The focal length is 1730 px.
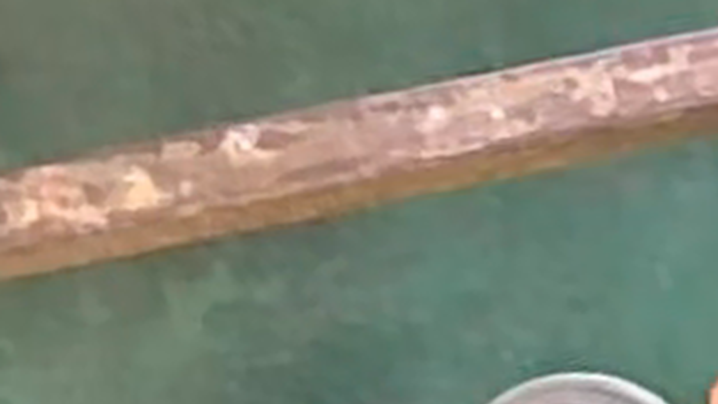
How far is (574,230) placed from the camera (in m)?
0.780

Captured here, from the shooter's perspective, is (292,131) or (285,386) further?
(285,386)

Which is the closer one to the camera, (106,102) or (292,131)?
(292,131)

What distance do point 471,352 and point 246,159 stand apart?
186 mm

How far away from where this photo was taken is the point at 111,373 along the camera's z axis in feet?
2.379

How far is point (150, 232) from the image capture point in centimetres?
59.0

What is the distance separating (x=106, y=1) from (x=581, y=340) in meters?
0.268

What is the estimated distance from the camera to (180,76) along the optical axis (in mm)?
790

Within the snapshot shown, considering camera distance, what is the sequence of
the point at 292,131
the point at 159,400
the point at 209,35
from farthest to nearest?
the point at 209,35 > the point at 159,400 > the point at 292,131

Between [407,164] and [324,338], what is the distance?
0.167 m

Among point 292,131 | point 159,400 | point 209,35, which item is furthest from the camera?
point 209,35

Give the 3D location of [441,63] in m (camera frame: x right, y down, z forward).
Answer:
(0.036, -0.062, 0.782)

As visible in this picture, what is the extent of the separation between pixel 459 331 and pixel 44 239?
223 millimetres

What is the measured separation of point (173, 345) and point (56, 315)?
5.3cm

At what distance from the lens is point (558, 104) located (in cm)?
60.5

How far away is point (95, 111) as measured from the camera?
30.70 inches

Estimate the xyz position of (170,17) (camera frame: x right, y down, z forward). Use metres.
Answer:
(-0.087, -0.086, 0.800)

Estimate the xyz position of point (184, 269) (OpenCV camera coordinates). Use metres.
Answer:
(-0.075, 0.029, 0.744)

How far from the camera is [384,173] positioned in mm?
597

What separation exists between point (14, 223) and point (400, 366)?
219 mm

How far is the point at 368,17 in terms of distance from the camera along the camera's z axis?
794mm

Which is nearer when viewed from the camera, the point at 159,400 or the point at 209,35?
the point at 159,400

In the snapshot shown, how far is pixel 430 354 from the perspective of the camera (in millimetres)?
741
